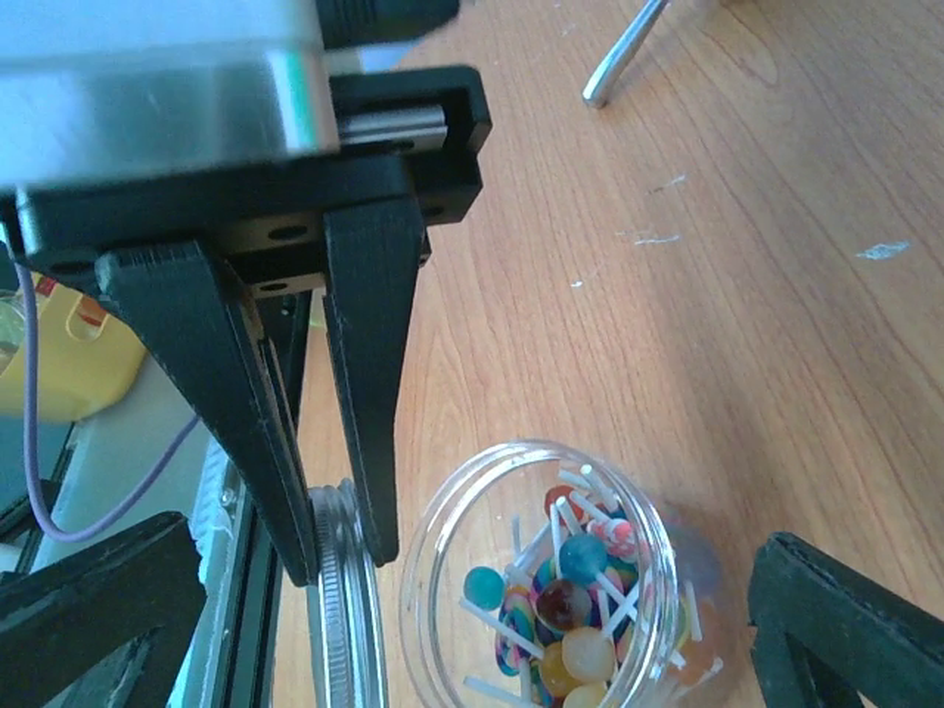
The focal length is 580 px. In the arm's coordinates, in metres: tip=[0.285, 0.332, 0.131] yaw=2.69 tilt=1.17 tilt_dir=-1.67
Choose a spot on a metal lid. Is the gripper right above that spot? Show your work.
Metal lid: at (348, 664)
Going straight down, the gripper lands at: (734, 641)
Gap right in the image ≈ -0.043 m
Gap up in the image ≈ -0.013 m
Image right, in the arm's axes = (cos(yaw), sin(yaw)) = (cos(2.69), sin(2.69)) = (-0.900, 0.436)
Image up, in the arm's axes = (-sin(yaw), cos(yaw)) = (-0.436, -0.900)
Move = gap right × image right + gap up × image up = -0.043 × (-0.900, 0.436) + (-0.013) × (-0.436, -0.900) = (0.044, -0.007) m
New position = tip + move = (0.285, 0.332) + (0.044, -0.007) = (0.329, 0.325) m
Distance to move = √(0.044² + (-0.007)²) = 0.045 m
Lined up (within 0.02 m)? 0.045 ≥ 0.02, so no
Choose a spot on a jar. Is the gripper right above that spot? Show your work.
Jar: at (487, 519)
Going straight down, the gripper lands at: (734, 641)
Gap right in the image ≈ -0.092 m
Gap up in the image ≈ 0.055 m
Image right, in the arm's axes = (cos(yaw), sin(yaw)) = (cos(2.69), sin(2.69)) = (-0.900, 0.436)
Image up, in the arm's axes = (-sin(yaw), cos(yaw)) = (-0.436, -0.900)
Move = gap right × image right + gap up × image up = -0.092 × (-0.900, 0.436) + 0.055 × (-0.436, -0.900) = (0.059, -0.090) m
New position = tip + move = (0.285, 0.332) + (0.059, -0.090) = (0.344, 0.242) m
Distance to move = √(0.059² + (-0.090)²) = 0.108 m
Lined up (within 0.02 m)? 0.108 ≥ 0.02, so no
